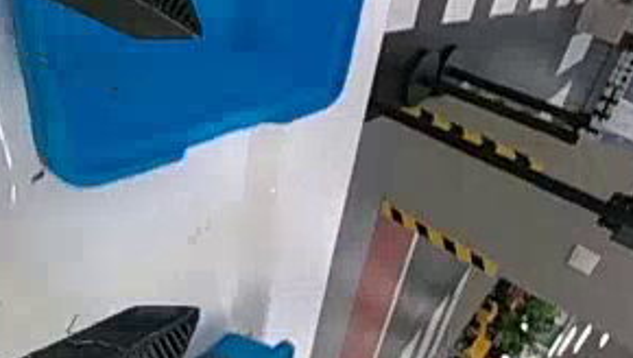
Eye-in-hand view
Where along the depth axis is point <490, 230>, counting from the camera?
a: 4.28 m b: 2.49 m c: 1.45 m
Answer: b
At what distance from the camera does point <566, 49> appear?
a: 1.68 m b: 3.81 m c: 2.53 m d: 5.74 m
Answer: d
how about point <437, 99>, is it farther than 1 m from the camera
a: No b: Yes
Answer: b
Point <470, 177> vs point <12, 31>: how much deeper into the scene is the first?
a: 0.30 m b: 0.58 m c: 2.21 m d: 1.13 m
Answer: c
distance camera point <263, 145>
a: 1.54 m b: 0.85 m c: 0.48 m
Answer: c
What depth does the camera see point <363, 278> at?
a: 3.33 m b: 1.75 m
Answer: a
